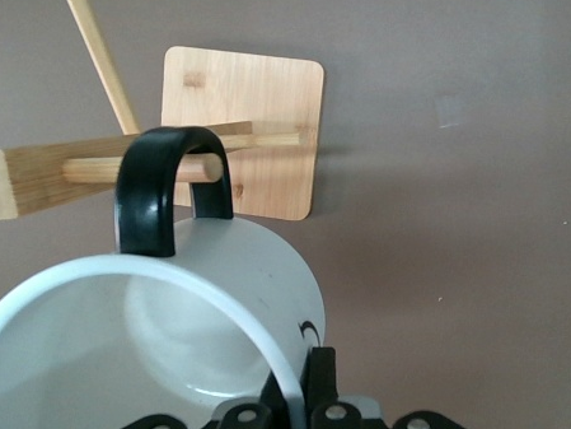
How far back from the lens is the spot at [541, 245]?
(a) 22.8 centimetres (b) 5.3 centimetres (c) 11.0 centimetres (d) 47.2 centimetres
d

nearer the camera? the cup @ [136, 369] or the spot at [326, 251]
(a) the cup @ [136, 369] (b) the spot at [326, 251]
a

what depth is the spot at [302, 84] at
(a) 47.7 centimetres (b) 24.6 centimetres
a

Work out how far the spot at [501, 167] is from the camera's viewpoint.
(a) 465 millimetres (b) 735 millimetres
a

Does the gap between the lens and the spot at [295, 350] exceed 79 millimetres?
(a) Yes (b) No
a

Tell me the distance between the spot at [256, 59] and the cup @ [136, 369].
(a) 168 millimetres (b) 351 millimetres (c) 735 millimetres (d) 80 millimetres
b

